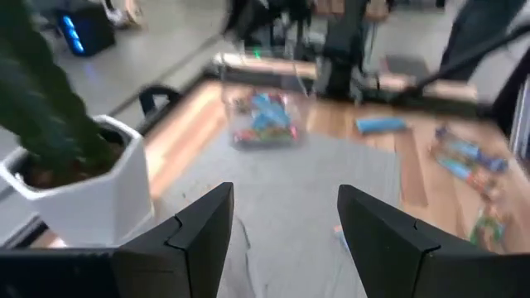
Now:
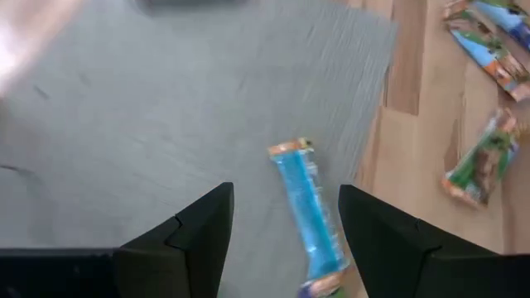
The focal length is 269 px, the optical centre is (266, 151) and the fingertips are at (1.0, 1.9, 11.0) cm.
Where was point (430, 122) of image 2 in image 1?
[438, 212]
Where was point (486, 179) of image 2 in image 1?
[488, 246]
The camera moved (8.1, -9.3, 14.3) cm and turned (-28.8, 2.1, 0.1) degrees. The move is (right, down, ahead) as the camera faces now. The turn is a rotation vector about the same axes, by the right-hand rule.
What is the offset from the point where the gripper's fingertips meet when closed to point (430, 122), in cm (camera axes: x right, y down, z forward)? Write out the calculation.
Same point in image 1: (438, 212)
Lens distortion: small
Without the rotation = (438, 212) rotated by (28.8, -2.1, -0.1) degrees = (427, 74)
Shift in y = 74 - 122 = -48 px
Pixels from centre = 74 - 151 = -77 px
Depth = (focal length * move down - pixels from centre * move ahead) / shift = (269 * (-9.3) - (-77) * 14.3) / (-48) = (-2501.7 - (-1101.1)) / (-48) = -1400.6 / (-48) = 29.2 cm
Right of the camera = (x - centre x) * depth / focal length = (430 - 266) * 29.2 / 269 = 17.8 cm
Down from the camera = (y - centre y) * depth / focal length = (122 - 151) * 29.2 / 269 = -3.1 cm
From the fingertips = (right, down, depth) - fingertips = (17.8, -3.1, 29.2) - (1.0, 1.9, 11.0) = (16.8, -5.0, 18.2) cm
Between the fingers? no
